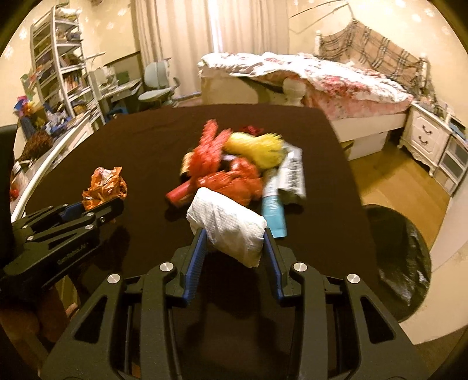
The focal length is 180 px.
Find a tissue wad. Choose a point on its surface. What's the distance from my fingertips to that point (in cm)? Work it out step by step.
Where the fingertips would meet: at (236, 238), depth ≈ 12.9 cm
Tissue wad: at (234, 229), depth ≈ 10.8 cm
Forward = object depth - fingertip depth = 10.8 - 12.9 = -2.1 cm
Right of the fingertips ≈ -0.1 cm
Down from the fingertips ≈ -1.2 cm
Distance = √(forward² + right² + down²) = √((-2.1)² + (-0.1)² + (-1.2)²) = 2.4 cm
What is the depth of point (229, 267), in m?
0.151
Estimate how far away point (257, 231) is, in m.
0.106
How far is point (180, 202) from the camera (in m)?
0.194
